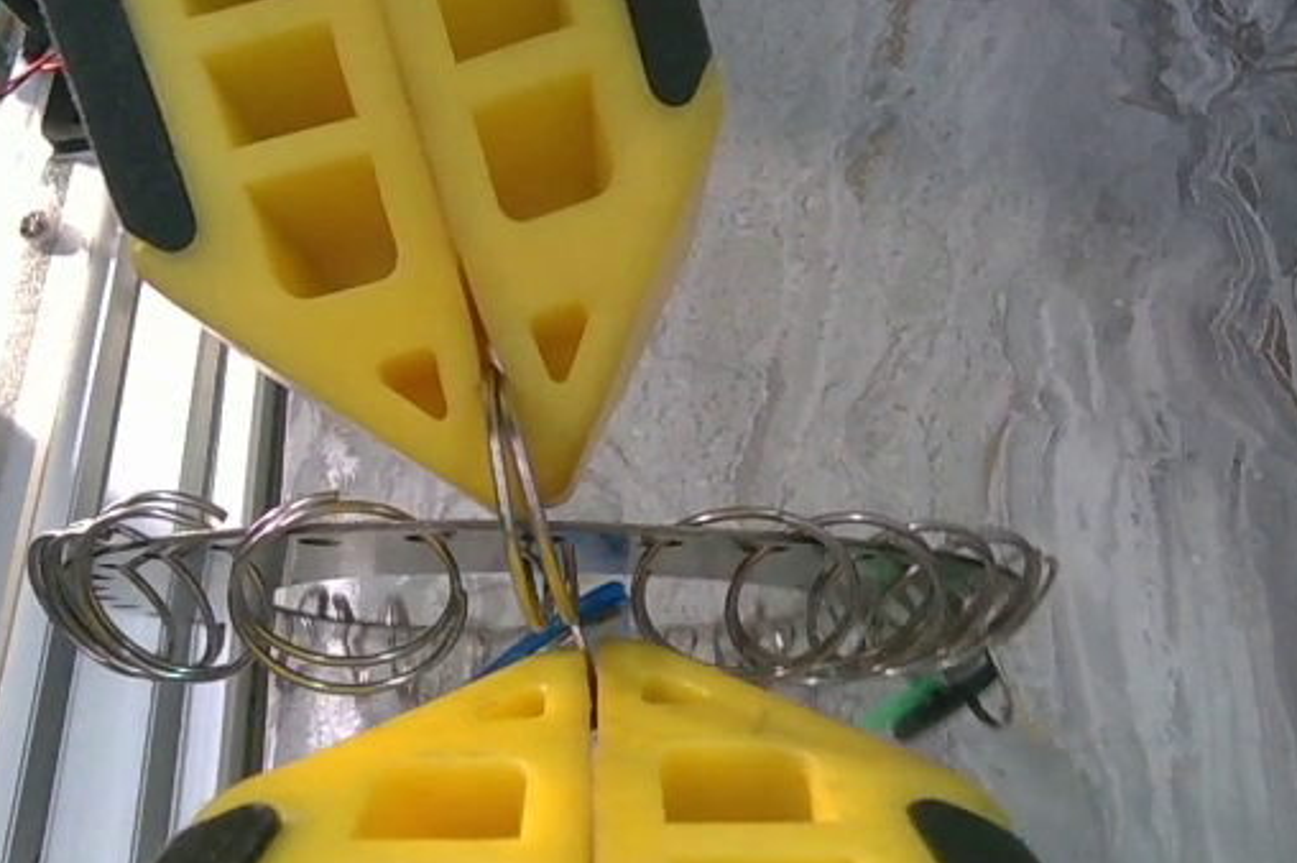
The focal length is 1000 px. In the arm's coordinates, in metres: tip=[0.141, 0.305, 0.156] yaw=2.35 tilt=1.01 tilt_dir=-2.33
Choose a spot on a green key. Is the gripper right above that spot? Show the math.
Green key: at (933, 703)
Where the gripper would land: (635, 841)
Error right in the picture ≈ 0.066 m
Error up in the picture ≈ 0.024 m
Picture right, in the arm's axes = (cos(yaw), sin(yaw)) = (cos(2.35), sin(2.35)) = (-0.703, 0.711)
Picture up, in the arm's axes = (-sin(yaw), cos(yaw)) = (-0.711, -0.703)
Move = error right × picture right + error up × picture up = 0.066 × (-0.703, 0.711) + 0.024 × (-0.711, -0.703) = (-0.063, 0.030) m
New position = tip + move = (0.141, 0.305) + (-0.063, 0.030) = (0.078, 0.335) m
Length of the move = √((-0.063)² + 0.030²) = 0.070 m
Lined up (within 0.02 m)? 0.070 ≥ 0.02, so no
